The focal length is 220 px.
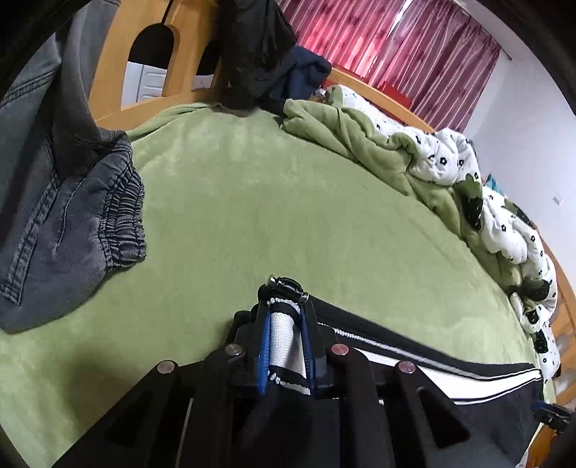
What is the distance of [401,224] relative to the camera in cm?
43.9

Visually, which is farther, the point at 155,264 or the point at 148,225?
the point at 148,225

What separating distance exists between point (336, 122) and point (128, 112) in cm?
53.5

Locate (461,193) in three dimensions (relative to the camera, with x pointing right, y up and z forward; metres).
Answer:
(0.618, 0.199, 0.569)

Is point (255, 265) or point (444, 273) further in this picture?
point (444, 273)

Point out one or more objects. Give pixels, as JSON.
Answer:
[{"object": "pants", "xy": [414, 356]}]

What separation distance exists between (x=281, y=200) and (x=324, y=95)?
663mm

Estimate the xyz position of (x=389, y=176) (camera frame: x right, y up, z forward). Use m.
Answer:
(0.315, 0.219, 0.583)

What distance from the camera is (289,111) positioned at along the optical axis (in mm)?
562

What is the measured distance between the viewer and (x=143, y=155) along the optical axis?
26.0 centimetres

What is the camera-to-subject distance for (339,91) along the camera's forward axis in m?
0.632

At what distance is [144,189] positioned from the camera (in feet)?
0.759

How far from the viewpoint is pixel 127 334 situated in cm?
12.6

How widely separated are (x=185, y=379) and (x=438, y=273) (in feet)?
1.527

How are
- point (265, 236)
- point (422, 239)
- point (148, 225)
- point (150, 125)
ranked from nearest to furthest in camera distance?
point (148, 225) → point (265, 236) → point (150, 125) → point (422, 239)

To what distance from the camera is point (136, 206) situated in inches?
7.96

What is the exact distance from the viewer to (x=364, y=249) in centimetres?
31.6

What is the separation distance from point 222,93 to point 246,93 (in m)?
0.130
